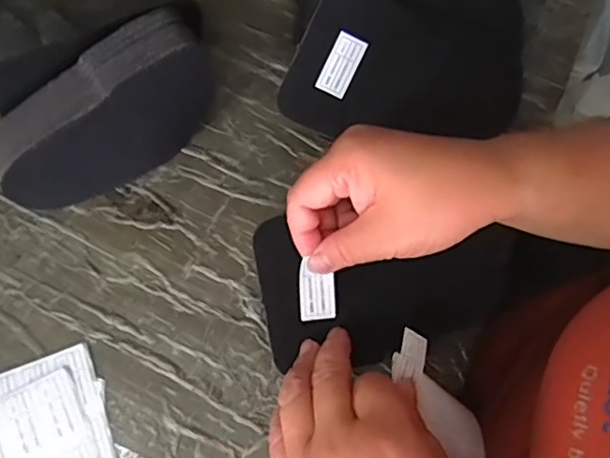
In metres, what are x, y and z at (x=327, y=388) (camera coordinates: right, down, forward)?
(0.010, 0.077, 0.283)

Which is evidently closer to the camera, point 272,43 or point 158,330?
point 158,330

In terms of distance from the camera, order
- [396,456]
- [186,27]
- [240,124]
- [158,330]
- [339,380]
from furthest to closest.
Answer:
[240,124], [158,330], [186,27], [339,380], [396,456]

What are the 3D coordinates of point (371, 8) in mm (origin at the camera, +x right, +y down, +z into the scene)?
(44, -147, 371)

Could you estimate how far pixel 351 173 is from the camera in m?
0.29

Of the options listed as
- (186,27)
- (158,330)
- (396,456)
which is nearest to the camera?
(396,456)

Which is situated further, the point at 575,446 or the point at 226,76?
the point at 226,76

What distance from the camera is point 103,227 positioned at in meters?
0.38

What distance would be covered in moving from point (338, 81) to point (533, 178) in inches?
5.92

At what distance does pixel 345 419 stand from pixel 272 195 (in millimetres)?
173

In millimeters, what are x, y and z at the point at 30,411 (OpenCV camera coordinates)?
(-163, 108, 338)

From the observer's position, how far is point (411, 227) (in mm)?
290

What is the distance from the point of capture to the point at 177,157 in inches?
15.57

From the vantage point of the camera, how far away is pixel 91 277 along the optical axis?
1.203 feet

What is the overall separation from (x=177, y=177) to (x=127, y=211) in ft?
0.14

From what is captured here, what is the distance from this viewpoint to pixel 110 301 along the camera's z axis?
363 millimetres

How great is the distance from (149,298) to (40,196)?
9.5 cm

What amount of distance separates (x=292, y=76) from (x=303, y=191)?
0.11 metres

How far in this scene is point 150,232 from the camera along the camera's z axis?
14.89 inches

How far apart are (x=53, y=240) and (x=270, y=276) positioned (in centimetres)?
15.3

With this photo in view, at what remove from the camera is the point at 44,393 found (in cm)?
34.1

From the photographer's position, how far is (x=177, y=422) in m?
0.35

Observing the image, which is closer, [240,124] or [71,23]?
[71,23]
